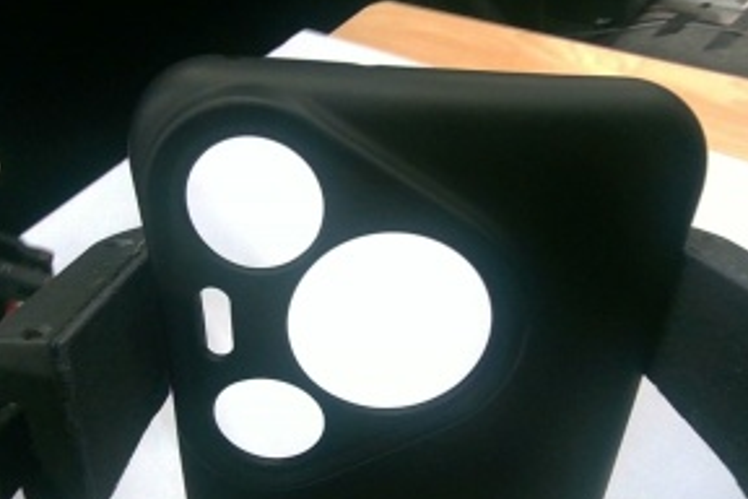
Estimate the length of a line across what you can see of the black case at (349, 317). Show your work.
Actual size ≈ 7.5 cm
Edge pixels: (167, 317), (663, 317)
Size in pixels = 663 - 167 = 496 px
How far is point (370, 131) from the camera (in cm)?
7.5
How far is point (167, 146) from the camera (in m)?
0.076
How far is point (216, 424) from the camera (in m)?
0.092
